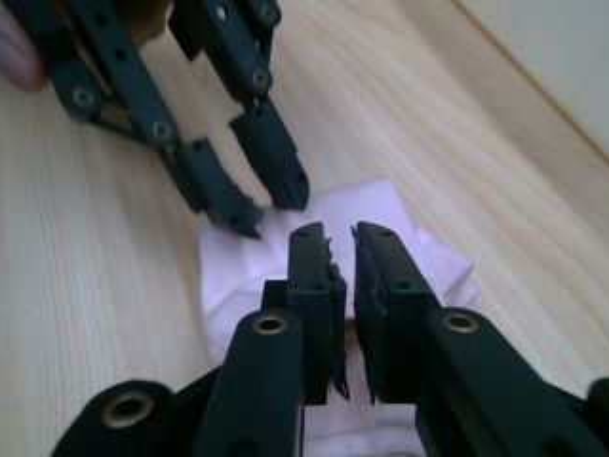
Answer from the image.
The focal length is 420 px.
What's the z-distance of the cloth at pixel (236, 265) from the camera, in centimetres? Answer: Around 15.0 centimetres.
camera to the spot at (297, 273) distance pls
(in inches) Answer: 2.8 inches from the camera.
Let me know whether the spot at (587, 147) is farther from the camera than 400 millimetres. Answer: No
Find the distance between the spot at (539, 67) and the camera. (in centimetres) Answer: I'd say 22.8 centimetres.
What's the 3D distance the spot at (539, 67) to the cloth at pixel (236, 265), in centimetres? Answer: I get 20.2 centimetres.
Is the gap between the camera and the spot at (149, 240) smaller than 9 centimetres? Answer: No
